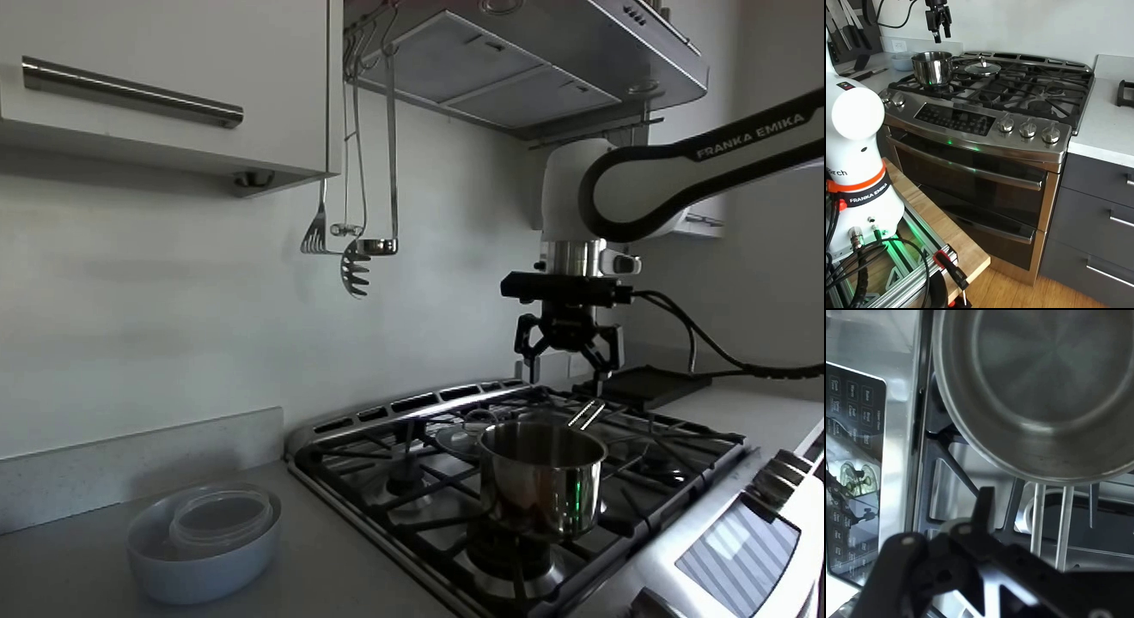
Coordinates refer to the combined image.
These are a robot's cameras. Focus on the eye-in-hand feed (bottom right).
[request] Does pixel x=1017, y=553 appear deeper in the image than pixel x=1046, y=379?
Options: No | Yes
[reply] No
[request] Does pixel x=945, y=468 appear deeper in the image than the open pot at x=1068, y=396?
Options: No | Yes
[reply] Yes
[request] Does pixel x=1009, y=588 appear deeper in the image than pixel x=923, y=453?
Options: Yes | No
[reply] No
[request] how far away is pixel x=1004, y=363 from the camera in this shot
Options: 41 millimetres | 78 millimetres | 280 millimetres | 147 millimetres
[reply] 280 millimetres
